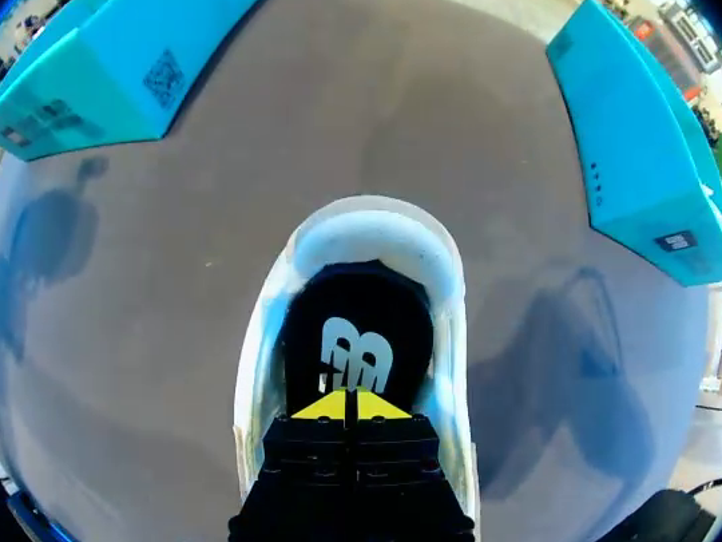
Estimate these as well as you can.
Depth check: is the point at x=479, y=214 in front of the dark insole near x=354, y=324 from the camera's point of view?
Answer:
Nope.
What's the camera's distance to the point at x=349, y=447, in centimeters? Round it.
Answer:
7
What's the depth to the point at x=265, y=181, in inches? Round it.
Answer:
7
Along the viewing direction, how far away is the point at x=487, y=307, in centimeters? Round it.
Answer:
19
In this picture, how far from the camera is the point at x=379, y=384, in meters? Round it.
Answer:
0.10
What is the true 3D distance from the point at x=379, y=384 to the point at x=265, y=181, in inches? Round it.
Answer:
6
